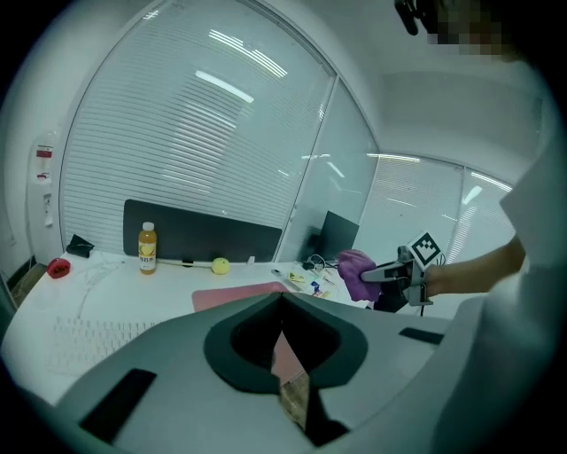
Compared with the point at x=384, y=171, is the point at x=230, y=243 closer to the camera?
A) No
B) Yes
B)

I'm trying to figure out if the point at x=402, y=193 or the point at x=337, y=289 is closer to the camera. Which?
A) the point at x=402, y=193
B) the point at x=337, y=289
B)

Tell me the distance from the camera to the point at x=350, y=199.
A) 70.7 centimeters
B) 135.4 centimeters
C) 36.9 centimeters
B)

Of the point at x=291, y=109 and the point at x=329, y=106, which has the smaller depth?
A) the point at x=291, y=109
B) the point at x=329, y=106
A)

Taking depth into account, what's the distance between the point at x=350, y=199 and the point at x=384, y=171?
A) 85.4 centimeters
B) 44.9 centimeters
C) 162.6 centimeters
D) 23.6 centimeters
A)

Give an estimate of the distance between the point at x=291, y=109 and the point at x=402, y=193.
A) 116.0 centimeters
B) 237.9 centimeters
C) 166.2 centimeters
C)

